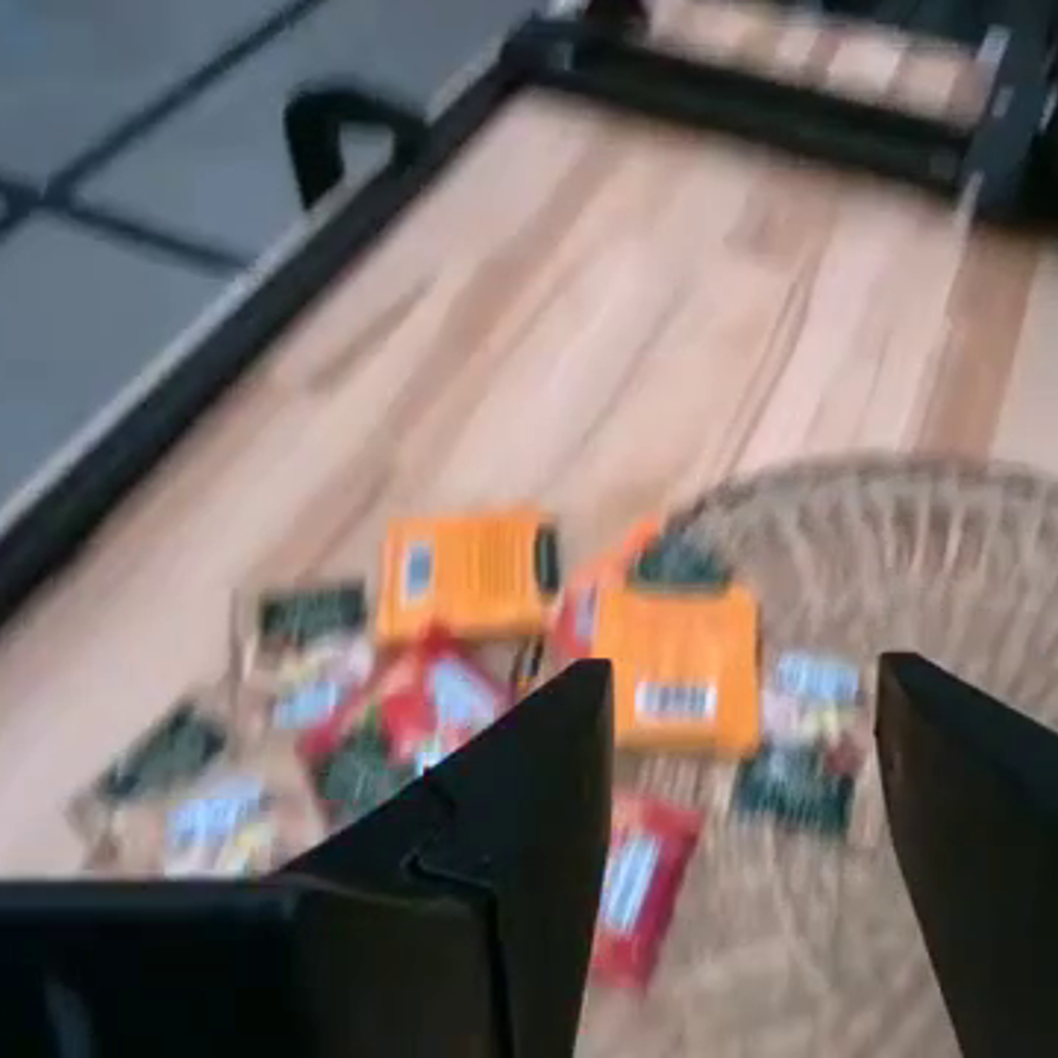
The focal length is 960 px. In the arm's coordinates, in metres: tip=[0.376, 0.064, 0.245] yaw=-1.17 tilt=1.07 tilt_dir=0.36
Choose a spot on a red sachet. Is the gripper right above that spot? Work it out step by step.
Red sachet: at (653, 827)
Where the gripper would land: below the image
Gap right in the image ≈ 0.002 m
Gap up in the image ≈ 0.090 m
Image right, in the arm's axes = (cos(yaw), sin(yaw)) = (cos(-1.17), sin(-1.17)) = (0.390, -0.921)
Image up, in the arm's axes = (-sin(yaw), cos(yaw)) = (0.921, 0.390)
Move = gap right × image right + gap up × image up = 0.002 × (0.390, -0.921) + 0.090 × (0.921, 0.390) = (0.084, 0.033) m
New position = tip + move = (0.376, 0.064) + (0.084, 0.033) = (0.460, 0.097) m
Distance to move = √(0.084² + 0.033²) = 0.090 m
Lined up (within 0.02 m)? 0.090 ≥ 0.02, so no
